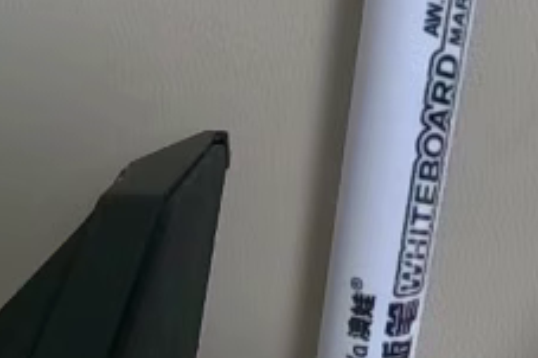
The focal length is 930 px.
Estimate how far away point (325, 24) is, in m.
0.130
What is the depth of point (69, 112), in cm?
13.7
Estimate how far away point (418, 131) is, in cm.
12.1
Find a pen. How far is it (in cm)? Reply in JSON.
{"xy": [411, 131], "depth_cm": 12.1}
